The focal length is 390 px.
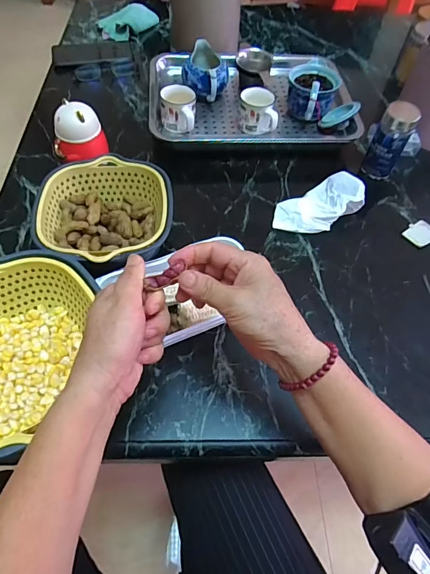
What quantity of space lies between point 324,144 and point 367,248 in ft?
0.72

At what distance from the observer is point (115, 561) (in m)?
0.75

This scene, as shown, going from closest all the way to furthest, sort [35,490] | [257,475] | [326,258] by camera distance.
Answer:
[35,490]
[257,475]
[326,258]

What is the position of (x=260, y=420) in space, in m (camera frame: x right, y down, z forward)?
(0.050, 0.145, 0.425)

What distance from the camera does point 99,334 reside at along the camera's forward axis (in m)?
0.28

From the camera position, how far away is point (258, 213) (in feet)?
1.94

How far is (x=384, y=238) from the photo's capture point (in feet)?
1.90

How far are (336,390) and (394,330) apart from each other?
0.23 meters

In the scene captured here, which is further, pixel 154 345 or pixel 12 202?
pixel 12 202

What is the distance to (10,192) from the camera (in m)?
0.60

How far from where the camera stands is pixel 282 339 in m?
0.30

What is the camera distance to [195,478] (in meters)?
0.50

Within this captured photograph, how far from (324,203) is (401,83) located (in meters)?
0.42

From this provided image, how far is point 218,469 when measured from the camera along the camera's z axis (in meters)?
0.50

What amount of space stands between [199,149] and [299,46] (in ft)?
1.51

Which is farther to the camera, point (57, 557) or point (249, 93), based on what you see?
point (249, 93)

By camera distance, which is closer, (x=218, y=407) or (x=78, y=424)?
(x=78, y=424)

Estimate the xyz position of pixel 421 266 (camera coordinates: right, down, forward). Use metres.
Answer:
(0.294, -0.029, 0.559)

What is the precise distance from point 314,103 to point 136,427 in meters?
0.55

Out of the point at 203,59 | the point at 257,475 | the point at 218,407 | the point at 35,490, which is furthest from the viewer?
the point at 203,59

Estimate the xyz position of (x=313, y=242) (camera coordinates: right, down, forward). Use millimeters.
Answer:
(142, -64, 566)

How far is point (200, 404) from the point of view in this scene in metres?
0.43

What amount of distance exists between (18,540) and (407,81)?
90.5 centimetres
